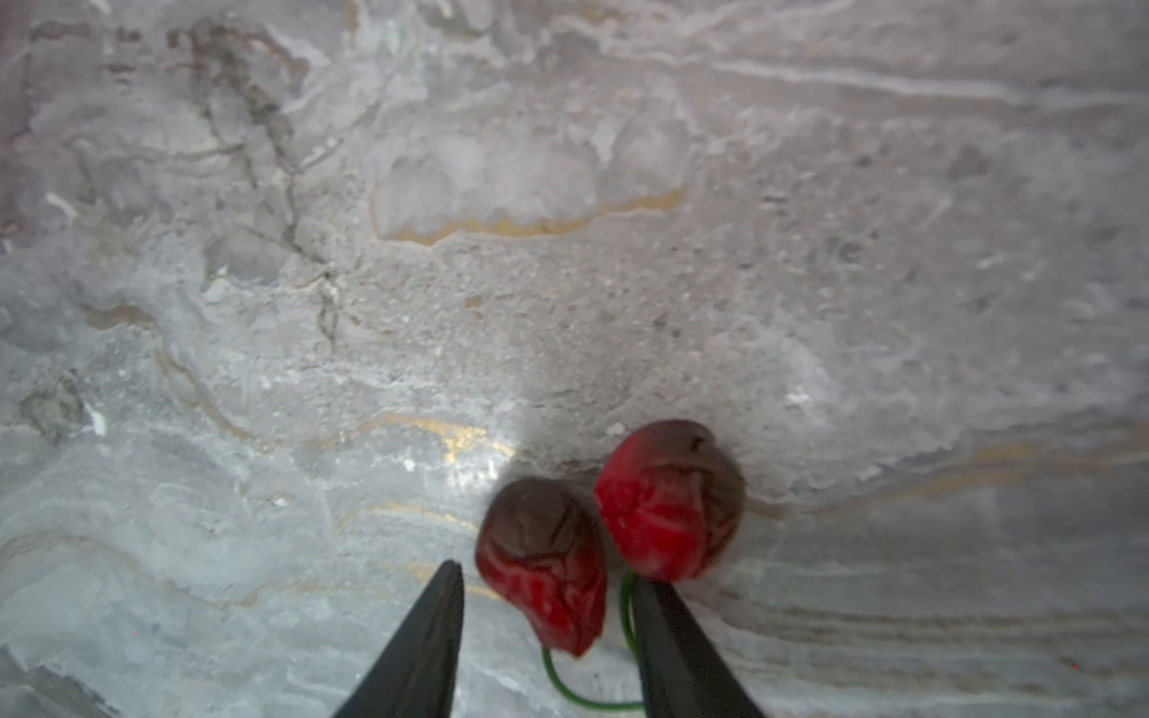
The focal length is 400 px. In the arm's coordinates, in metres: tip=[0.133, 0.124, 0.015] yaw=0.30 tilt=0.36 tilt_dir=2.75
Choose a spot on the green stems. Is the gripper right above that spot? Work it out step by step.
Green stems: at (625, 609)
Going straight down, the gripper lands at: (542, 581)
Offset right in the picture ≈ 0.019 m
Offset up in the picture ≈ -0.008 m
Picture right, in the arm's axes = (cos(yaw), sin(yaw)) = (cos(0.30), sin(0.30)) = (0.955, 0.296)
Picture up, in the arm's axes = (-sin(yaw), cos(yaw)) = (-0.296, 0.955)
Move = offset right * picture right + offset up * picture up = 0.019 * (0.955, 0.296) + (-0.008) * (-0.296, 0.955) = (0.021, -0.002) m
Target = tip + move = (0.133, 0.124) + (0.021, -0.002) = (0.154, 0.122) m
Length of the move = sqrt(0.021^2 + (-0.002)^2) = 0.021 m
Lined up (within 0.02 m)? 0.021 >= 0.02, so no
